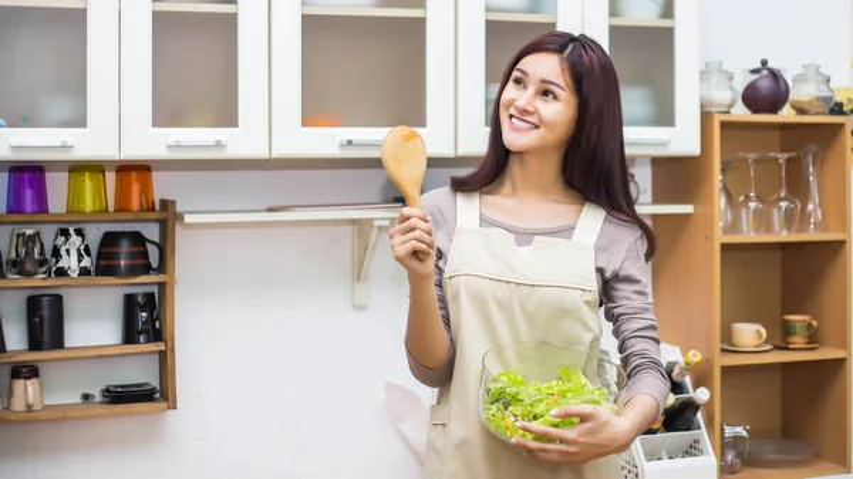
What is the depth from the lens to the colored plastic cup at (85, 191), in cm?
225.0
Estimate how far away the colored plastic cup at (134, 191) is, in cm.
227.9
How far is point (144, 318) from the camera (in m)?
2.311
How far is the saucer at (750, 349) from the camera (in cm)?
263.9
